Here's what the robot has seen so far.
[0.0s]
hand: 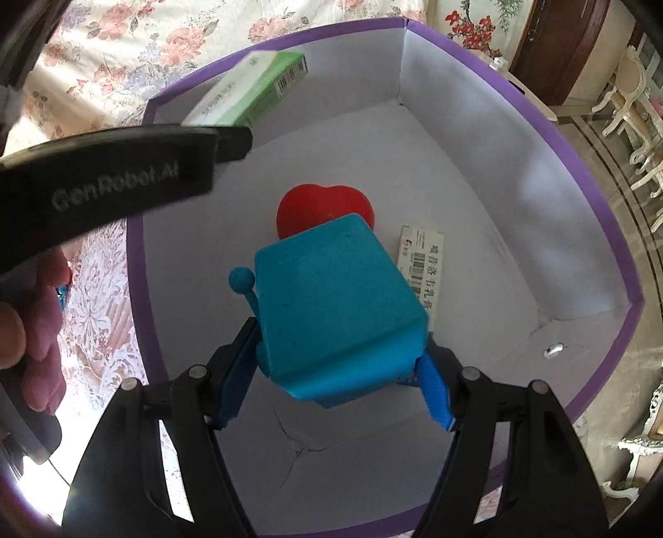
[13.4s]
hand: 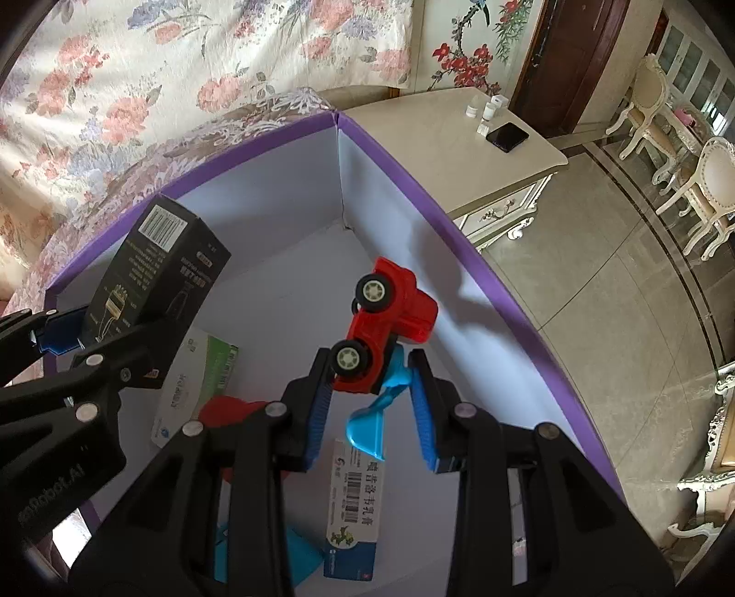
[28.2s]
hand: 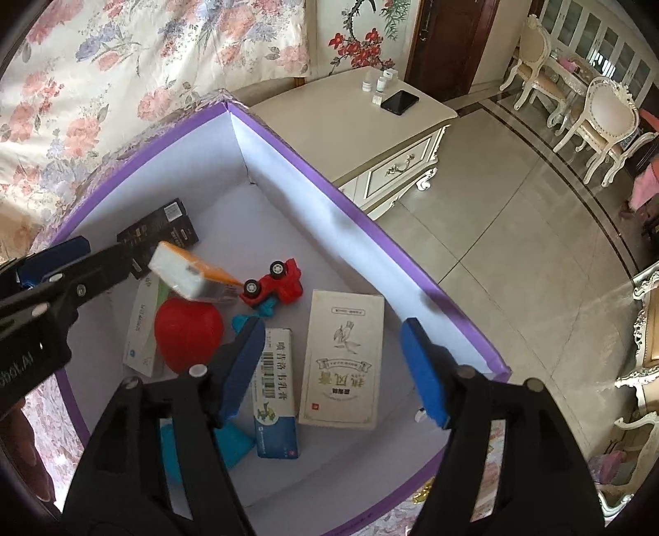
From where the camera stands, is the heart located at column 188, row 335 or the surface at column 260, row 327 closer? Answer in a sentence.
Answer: The closer one is the surface at column 260, row 327.
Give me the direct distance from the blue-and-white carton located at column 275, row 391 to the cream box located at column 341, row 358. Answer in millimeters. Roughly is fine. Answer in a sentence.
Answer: It's about 61 millimetres.
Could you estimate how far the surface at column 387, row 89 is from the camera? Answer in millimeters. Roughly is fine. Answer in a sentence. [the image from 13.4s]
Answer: Its depth is about 716 millimetres.
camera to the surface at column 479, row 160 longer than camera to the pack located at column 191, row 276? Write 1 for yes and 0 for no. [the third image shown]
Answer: 1
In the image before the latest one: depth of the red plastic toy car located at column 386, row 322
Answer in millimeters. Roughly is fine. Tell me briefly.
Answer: Roughly 100 millimetres from the viewpoint.
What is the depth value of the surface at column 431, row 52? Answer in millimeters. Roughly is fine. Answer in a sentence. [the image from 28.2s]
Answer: It's 1017 millimetres away.
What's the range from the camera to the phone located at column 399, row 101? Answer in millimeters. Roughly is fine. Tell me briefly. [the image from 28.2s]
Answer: 726 millimetres from the camera.
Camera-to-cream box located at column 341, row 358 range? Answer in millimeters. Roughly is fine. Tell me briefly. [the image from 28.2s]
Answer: Around 160 millimetres.
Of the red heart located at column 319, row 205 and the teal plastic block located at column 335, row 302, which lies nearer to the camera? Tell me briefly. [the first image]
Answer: The teal plastic block, I think.
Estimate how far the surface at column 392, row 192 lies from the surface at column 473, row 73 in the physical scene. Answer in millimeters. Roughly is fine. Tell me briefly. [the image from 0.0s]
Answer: 127 millimetres
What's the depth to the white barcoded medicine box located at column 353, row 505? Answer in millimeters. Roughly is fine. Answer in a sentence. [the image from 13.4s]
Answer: It's 135 millimetres away.
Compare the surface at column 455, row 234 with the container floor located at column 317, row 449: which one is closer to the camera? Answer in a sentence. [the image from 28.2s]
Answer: The nearer one is the container floor located at column 317, row 449.
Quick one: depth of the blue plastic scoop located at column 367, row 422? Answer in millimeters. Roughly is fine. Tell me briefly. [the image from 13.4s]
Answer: Roughly 107 millimetres.
